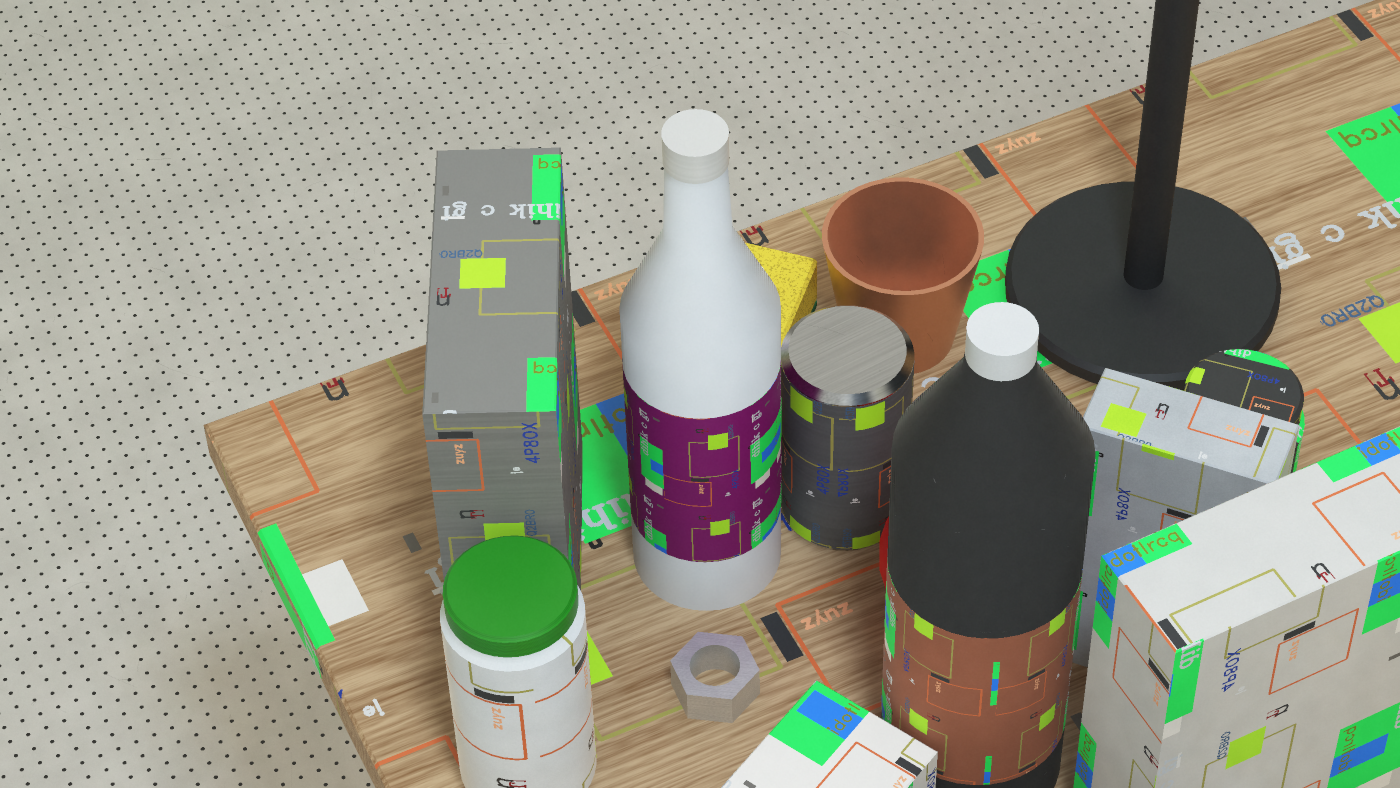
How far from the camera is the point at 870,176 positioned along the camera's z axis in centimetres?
279.4

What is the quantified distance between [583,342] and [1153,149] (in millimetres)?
324

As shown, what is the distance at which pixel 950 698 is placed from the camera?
147.5 centimetres

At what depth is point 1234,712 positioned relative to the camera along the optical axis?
1.425 metres

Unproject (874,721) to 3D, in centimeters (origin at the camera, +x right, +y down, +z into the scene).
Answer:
(8.1, 15.3, 151.4)

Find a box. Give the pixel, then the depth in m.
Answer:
(502, 354), 1.459 m

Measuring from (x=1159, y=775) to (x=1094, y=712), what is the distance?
0.170ft

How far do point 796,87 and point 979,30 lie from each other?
0.180 meters

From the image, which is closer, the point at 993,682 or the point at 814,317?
the point at 993,682

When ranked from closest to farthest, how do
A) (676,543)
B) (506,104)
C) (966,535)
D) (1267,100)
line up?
(966,535) < (676,543) < (1267,100) < (506,104)

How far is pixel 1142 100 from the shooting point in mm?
1877

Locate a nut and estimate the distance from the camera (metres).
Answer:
(710, 658), 1.611 metres

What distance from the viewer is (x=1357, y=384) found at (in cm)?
173.2

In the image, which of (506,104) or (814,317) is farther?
(506,104)

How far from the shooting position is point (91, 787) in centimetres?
239.7

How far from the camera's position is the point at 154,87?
9.461 feet

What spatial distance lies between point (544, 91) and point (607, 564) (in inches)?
49.69

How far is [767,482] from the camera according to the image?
1.590m

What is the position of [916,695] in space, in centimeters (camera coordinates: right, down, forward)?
(9.9, 13.8, 148.9)
